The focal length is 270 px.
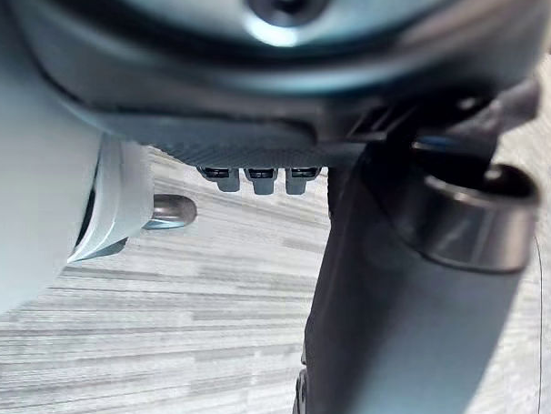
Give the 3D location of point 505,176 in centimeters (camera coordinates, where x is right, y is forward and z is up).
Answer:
(4.4, 5.0, 0.6)

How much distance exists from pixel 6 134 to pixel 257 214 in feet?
1.836

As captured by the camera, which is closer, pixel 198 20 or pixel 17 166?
pixel 198 20

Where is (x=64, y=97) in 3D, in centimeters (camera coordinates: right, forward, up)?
(-4.4, 5.8, 2.2)

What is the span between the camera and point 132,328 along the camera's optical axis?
1.699 ft

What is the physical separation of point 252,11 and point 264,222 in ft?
1.966

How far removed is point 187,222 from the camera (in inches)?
21.37

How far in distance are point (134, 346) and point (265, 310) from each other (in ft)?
0.908

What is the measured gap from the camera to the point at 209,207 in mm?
584

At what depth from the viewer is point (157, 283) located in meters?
0.539

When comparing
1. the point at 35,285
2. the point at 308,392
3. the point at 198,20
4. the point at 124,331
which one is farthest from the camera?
the point at 124,331

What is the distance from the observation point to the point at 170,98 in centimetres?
5.4

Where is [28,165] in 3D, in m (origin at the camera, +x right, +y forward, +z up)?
(-0.077, 0.087, 0.013)

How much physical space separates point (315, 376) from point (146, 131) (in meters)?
0.072

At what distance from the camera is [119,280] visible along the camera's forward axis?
1.679 feet

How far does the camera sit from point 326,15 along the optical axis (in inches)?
1.69

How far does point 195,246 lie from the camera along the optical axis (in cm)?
57.1

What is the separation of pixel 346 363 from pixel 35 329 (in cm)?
60.6

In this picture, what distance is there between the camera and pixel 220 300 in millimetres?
592

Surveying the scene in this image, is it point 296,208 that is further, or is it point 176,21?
point 296,208

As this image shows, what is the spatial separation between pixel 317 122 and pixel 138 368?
2.086 feet

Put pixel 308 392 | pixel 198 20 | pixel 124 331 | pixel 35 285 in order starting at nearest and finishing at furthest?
pixel 198 20 → pixel 308 392 → pixel 35 285 → pixel 124 331

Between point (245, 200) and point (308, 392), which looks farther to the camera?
point (245, 200)
